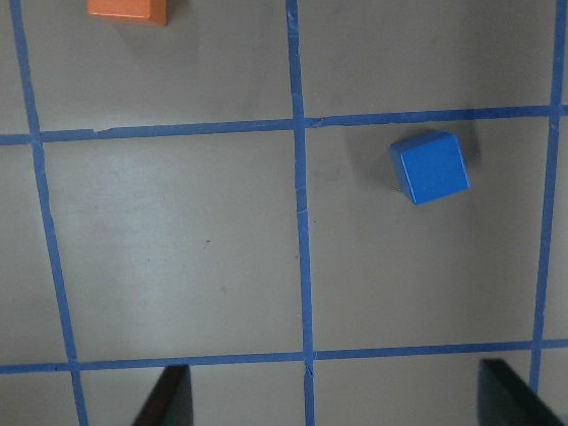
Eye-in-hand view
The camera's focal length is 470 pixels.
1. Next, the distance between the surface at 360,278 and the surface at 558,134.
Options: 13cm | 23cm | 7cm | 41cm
23cm
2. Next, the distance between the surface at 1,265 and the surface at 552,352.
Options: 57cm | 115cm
57cm
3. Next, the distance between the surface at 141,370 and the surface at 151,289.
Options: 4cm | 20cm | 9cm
9cm
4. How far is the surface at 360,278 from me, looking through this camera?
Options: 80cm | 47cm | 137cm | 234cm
47cm
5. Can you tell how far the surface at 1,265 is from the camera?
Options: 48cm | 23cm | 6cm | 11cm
48cm
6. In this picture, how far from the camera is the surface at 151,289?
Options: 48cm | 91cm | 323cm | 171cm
48cm
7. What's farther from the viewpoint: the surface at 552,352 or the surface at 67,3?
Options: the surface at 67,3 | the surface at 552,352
the surface at 552,352
